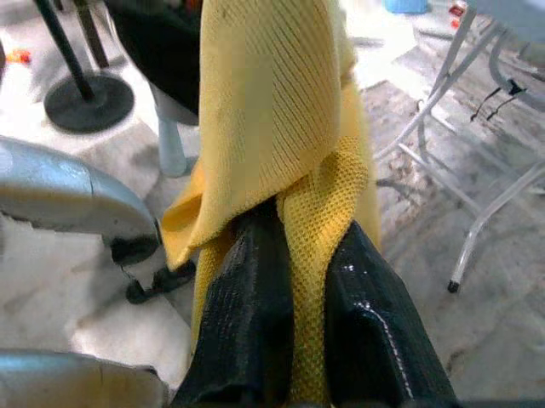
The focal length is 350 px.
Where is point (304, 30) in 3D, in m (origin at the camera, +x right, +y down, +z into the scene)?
(0.006, -0.031, 0.062)

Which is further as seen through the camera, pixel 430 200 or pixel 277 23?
pixel 430 200

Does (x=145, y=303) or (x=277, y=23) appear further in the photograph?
(x=145, y=303)

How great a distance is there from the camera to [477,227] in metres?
0.973

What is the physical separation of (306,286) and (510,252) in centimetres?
122.7

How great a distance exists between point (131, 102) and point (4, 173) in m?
0.924

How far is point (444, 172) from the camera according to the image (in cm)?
118.9

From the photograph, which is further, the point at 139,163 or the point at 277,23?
the point at 139,163

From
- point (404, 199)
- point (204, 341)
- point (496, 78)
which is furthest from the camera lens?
point (404, 199)

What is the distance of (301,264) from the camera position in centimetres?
6.7

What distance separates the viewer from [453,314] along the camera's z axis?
0.936 meters

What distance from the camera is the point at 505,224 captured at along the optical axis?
1.102m

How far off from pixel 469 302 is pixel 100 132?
4.090 ft

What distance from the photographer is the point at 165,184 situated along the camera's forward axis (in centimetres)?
106.6

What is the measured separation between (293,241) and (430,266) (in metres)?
1.052

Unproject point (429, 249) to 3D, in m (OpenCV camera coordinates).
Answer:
(0.469, 0.146, 1.032)

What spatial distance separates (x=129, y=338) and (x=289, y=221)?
92.3 centimetres

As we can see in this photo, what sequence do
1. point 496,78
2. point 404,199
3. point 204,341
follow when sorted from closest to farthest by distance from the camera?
point 204,341
point 496,78
point 404,199

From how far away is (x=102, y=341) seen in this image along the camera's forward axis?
847 mm

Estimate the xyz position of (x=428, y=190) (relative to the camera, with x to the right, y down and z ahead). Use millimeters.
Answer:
(517, -34, 1145)

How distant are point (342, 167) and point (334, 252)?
1.6 cm

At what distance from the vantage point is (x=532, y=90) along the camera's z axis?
85.7 cm

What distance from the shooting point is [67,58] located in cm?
105.4
